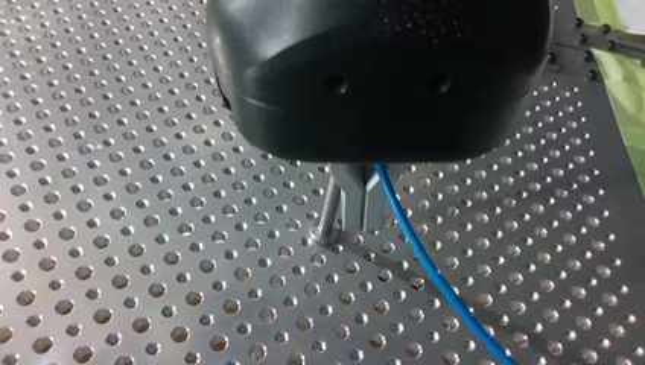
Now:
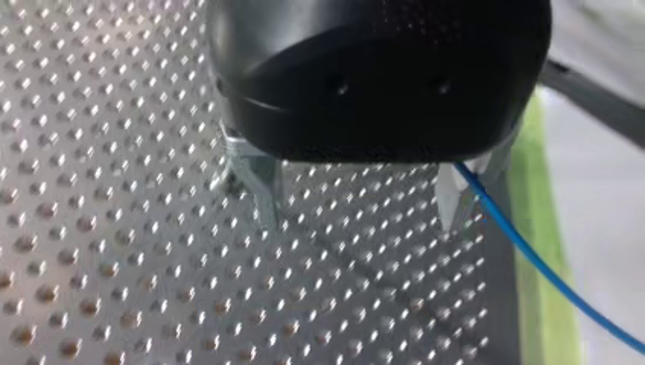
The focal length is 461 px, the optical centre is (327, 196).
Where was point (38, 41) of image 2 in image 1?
[136, 126]
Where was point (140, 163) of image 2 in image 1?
[238, 229]
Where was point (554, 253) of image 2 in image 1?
out of view
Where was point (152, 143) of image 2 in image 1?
[247, 207]
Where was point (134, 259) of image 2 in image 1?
[242, 330]
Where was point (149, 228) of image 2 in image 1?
[253, 296]
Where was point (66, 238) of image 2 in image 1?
[177, 315]
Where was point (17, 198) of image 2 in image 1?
[130, 281]
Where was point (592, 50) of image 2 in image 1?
out of view
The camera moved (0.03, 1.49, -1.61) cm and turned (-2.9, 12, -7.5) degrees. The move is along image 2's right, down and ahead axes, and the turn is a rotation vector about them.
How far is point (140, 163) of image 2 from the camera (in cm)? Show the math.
In image 1: (238, 229)
Lens distortion: small
Without the rotation = (238, 229) rotated by (2.9, -12, 7.5) degrees = (130, 188)
Parallax in y = 188 - 163 = 25 px
Pixels from centre = 188 - 196 = -8 px
Depth = (focal length × move down - pixels from centre × move ahead) / parallax = (461 × 1.49 - (-8) × (-1.61)) / 25 = (686.89 - 12.88) / 25 = 674.01 / 25 = 27.0 cm
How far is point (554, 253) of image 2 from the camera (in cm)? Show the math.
In image 1: out of view, so can't triangulate
Depth ≈ 37.9 cm
